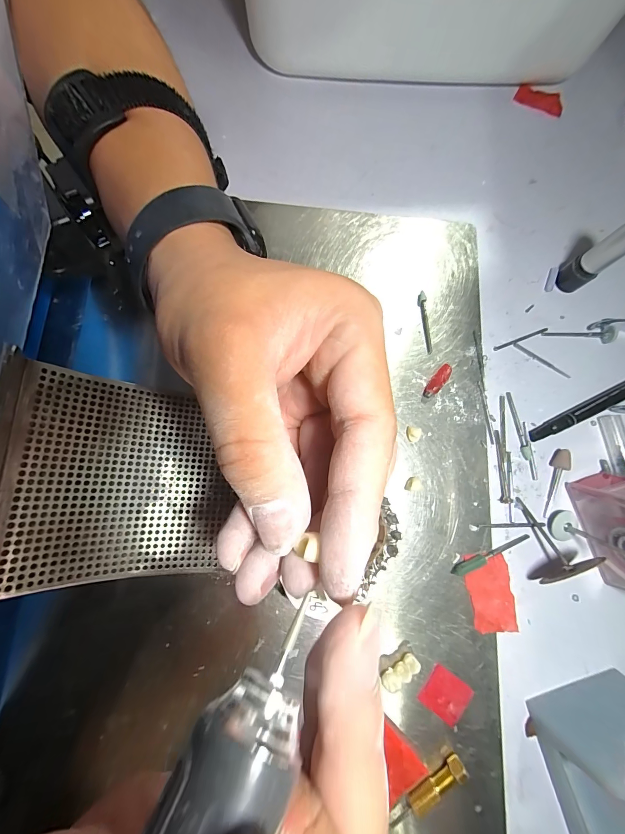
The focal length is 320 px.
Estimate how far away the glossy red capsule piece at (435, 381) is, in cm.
21.0
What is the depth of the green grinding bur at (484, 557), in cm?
19.1
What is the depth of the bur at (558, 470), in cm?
20.4
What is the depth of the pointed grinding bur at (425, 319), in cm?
22.0
